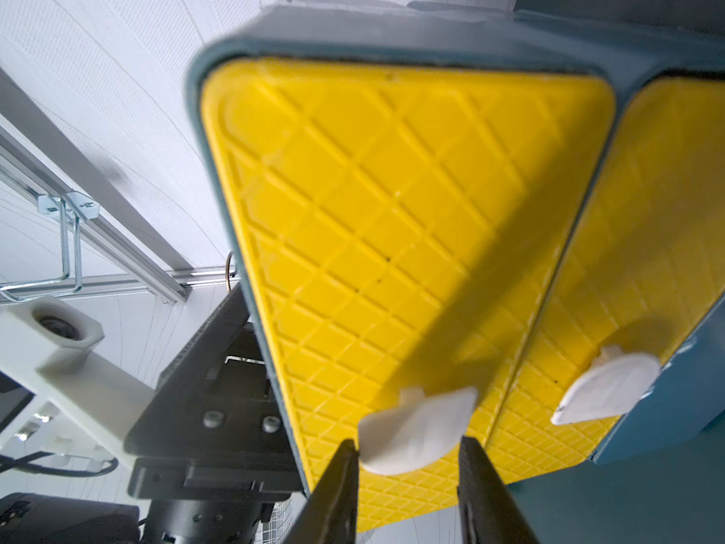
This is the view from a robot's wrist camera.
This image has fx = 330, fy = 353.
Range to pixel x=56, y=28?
approx. 35.6 centimeters

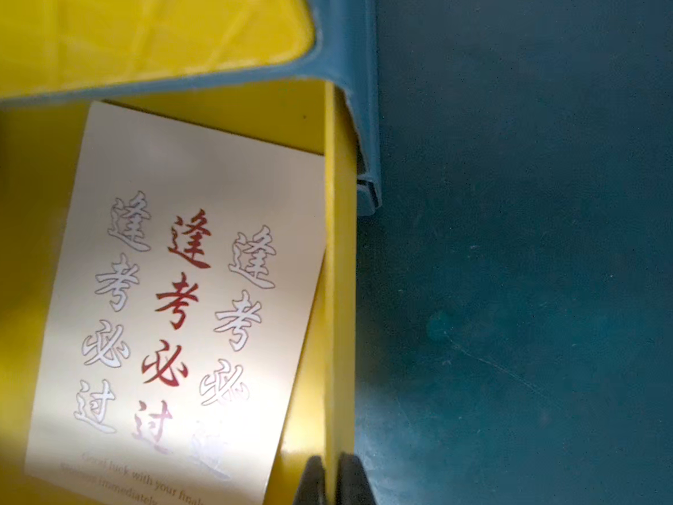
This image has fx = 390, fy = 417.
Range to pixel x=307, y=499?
approx. 7.6 centimeters

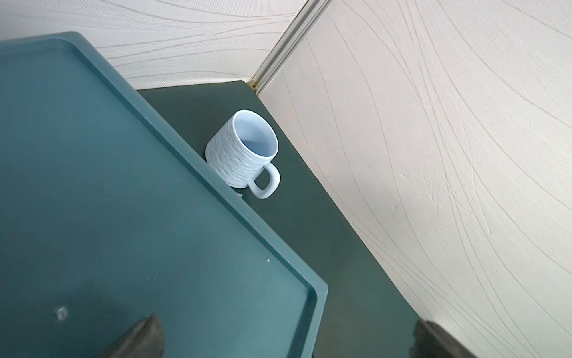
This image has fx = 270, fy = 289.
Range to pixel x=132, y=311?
approx. 10.4 centimeters

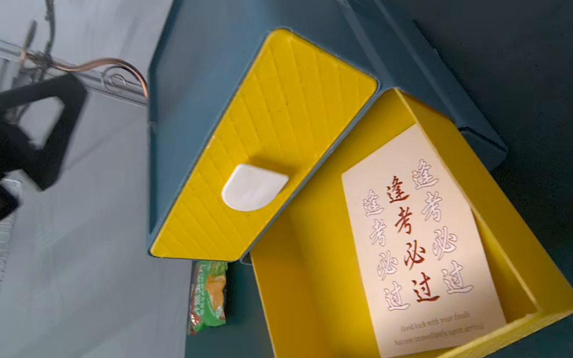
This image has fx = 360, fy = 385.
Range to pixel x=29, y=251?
approx. 69.9 centimeters

